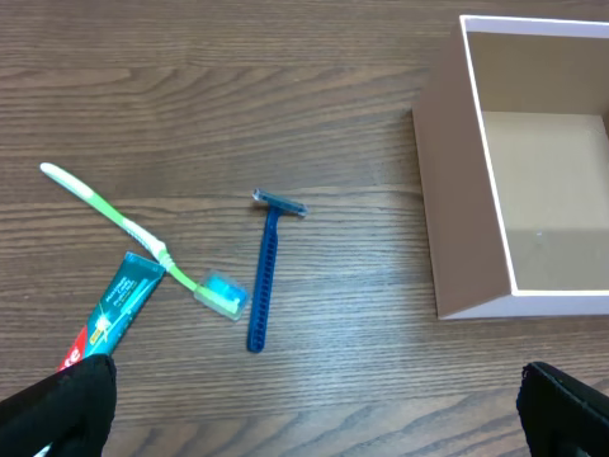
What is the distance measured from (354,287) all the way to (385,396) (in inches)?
3.06

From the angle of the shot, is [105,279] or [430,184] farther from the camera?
[430,184]

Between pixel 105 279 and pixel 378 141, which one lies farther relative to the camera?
pixel 378 141

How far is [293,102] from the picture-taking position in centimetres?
35.4

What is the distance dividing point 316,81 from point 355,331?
216 millimetres

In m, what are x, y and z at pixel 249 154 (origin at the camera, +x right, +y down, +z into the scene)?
(-0.044, -0.060, 0.335)

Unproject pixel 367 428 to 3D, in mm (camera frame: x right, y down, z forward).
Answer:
(42, 133, 272)

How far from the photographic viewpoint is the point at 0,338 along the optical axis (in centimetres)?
27.7

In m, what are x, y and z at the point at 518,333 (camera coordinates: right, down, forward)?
(0.159, 0.078, 0.299)

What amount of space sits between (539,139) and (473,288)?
19.3cm

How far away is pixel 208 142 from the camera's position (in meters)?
0.336

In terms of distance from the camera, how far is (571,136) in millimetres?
360

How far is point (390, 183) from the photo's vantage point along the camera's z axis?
0.334m

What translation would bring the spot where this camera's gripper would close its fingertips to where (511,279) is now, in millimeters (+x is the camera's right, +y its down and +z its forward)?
(103, -8, 110)

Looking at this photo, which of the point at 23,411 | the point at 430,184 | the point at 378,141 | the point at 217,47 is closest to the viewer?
the point at 23,411

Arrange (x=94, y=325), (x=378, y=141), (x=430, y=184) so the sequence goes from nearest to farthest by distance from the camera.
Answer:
(x=94, y=325)
(x=430, y=184)
(x=378, y=141)

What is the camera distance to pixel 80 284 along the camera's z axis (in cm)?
29.2

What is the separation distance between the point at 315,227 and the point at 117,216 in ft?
0.474

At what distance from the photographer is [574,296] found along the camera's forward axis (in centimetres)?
20.6

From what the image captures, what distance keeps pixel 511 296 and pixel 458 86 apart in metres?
0.139

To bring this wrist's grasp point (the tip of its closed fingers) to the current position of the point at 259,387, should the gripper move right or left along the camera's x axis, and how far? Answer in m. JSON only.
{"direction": "left", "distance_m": 0.033}

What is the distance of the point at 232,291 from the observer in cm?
28.8

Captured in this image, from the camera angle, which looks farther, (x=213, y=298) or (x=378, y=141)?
(x=378, y=141)

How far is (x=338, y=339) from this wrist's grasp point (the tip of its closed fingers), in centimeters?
20.1

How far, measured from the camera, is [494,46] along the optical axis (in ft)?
0.931

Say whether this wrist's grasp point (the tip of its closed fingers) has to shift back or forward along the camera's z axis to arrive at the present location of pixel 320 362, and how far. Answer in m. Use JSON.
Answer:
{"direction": "forward", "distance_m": 0.189}

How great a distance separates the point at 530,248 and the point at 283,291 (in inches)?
7.86
